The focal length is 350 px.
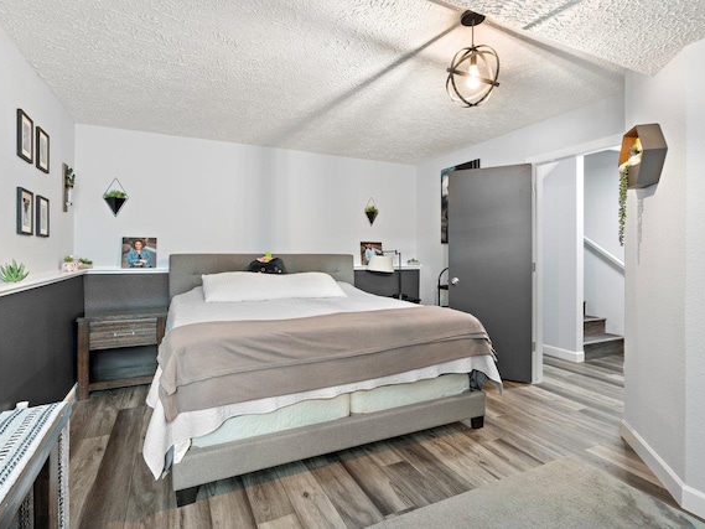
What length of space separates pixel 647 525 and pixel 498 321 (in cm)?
209

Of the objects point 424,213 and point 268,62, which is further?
point 424,213

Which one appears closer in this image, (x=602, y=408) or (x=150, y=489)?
(x=150, y=489)

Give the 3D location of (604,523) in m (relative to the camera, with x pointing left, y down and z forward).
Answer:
(-1.13, 1.16, 1.62)

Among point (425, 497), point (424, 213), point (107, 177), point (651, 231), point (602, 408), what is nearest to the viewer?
point (425, 497)

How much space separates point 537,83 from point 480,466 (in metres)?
2.67

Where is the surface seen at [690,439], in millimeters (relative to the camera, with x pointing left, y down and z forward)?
(-1664, 862, 1792)

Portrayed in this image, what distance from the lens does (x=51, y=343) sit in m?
2.42

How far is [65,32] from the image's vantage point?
196cm

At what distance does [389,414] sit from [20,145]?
2.76m

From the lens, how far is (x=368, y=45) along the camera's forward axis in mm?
2145

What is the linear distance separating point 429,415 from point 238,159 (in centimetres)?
333

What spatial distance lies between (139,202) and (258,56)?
2217 millimetres

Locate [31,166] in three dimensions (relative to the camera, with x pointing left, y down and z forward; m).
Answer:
(2.13, -0.65, 2.26)

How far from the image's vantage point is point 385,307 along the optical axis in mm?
2861

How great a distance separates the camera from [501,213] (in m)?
3.60

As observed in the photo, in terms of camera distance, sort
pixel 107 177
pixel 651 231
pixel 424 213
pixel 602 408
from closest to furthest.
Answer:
pixel 651 231 < pixel 602 408 < pixel 107 177 < pixel 424 213

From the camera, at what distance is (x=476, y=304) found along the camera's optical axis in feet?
12.2

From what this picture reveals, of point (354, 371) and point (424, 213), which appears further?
point (424, 213)

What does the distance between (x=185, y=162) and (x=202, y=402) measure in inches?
117

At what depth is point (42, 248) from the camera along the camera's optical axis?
8.17 ft

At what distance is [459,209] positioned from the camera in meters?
3.85

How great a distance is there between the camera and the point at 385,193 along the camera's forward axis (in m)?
4.95
